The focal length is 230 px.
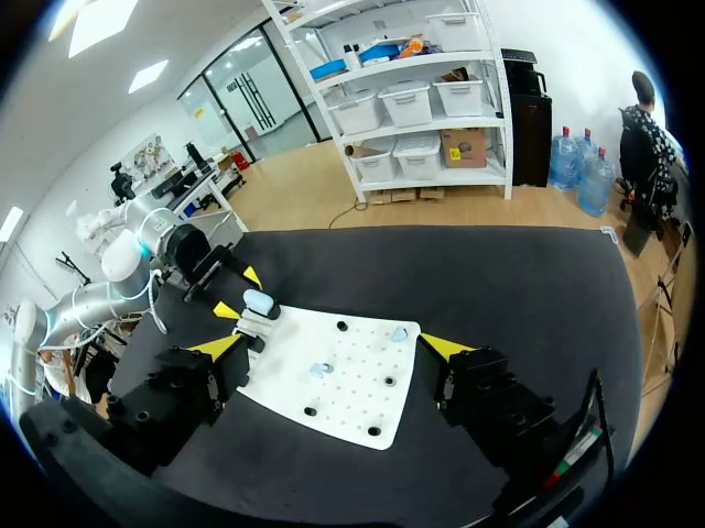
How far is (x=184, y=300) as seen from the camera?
31.9 centimetres

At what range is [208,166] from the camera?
3.08m

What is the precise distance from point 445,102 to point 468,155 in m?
0.44

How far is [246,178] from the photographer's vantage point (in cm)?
368.1

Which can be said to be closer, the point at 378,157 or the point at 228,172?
the point at 378,157

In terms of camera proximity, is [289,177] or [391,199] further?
[289,177]

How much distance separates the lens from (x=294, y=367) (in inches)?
11.16

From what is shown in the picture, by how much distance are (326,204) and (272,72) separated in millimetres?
2637

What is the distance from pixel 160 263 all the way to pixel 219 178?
352.5 centimetres

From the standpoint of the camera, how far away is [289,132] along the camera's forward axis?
3.55 metres

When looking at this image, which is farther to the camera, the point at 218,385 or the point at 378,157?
the point at 378,157

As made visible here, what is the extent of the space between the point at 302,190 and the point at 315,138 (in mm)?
1650

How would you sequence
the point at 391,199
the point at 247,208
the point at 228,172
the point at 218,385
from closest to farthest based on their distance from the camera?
the point at 218,385
the point at 391,199
the point at 247,208
the point at 228,172

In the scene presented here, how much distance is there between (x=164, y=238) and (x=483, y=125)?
1.54 metres

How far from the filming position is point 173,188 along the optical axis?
5.578ft

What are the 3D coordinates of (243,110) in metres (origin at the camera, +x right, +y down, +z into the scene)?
(-1.720, -2.661, 3.365)

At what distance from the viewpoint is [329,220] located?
186.8cm

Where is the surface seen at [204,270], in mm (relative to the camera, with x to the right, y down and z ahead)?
(-227, 22, 347)

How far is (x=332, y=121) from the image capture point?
1.37 metres

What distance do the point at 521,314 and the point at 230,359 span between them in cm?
30.3

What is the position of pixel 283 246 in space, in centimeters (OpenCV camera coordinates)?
(-11.9, -2.1, 49.3)

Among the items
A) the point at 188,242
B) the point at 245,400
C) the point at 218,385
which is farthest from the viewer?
the point at 188,242

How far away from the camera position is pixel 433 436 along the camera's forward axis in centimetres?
17.2
